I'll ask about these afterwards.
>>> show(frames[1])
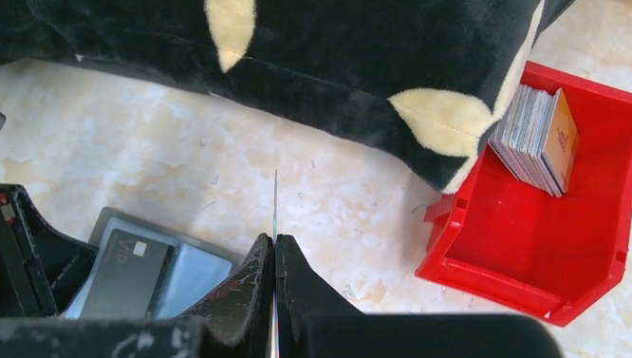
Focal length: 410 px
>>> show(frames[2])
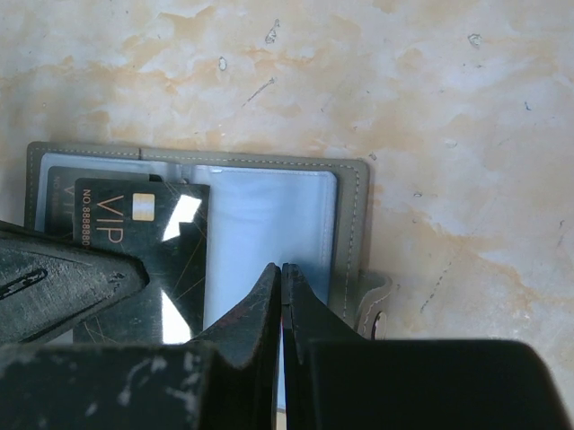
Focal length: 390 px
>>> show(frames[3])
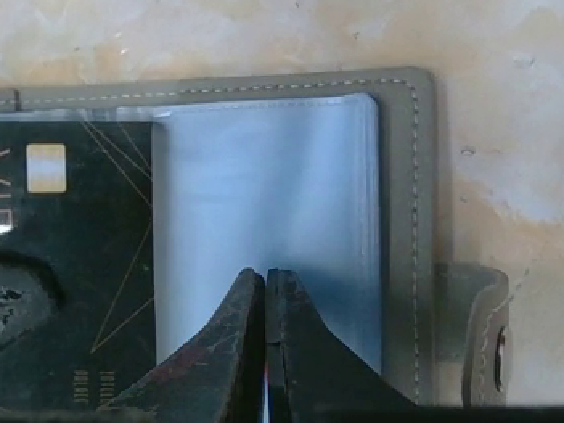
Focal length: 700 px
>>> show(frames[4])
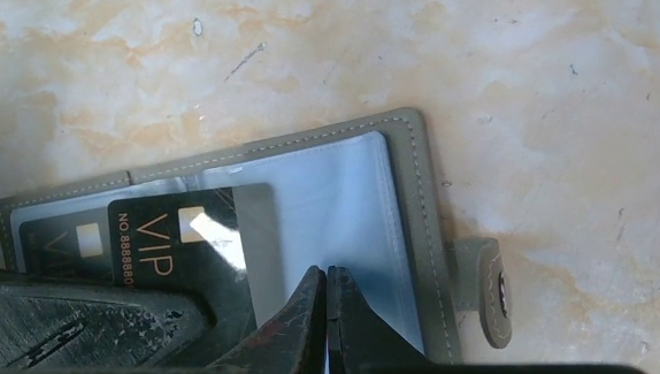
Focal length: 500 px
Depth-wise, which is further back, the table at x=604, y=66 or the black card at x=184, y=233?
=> black card
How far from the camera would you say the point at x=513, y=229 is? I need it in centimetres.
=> 14.3
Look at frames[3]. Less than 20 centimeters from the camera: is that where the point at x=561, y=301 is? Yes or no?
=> Yes
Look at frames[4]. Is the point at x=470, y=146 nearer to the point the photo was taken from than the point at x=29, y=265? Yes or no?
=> Yes
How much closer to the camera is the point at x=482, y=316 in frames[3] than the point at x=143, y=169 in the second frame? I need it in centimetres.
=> 2.4
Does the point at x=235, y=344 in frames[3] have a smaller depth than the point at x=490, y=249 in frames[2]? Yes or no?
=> Yes
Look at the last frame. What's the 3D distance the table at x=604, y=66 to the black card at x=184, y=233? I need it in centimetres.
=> 13.8
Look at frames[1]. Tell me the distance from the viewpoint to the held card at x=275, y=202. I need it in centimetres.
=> 37.1
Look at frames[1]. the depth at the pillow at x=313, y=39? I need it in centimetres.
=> 28.0
